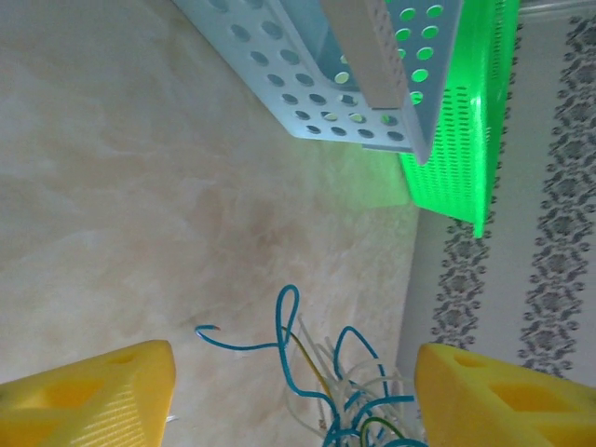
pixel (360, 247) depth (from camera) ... 367mm
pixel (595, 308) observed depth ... 534mm
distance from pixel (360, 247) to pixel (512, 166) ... 398mm
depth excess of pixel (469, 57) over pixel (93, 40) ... 126mm
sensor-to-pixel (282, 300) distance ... 246mm
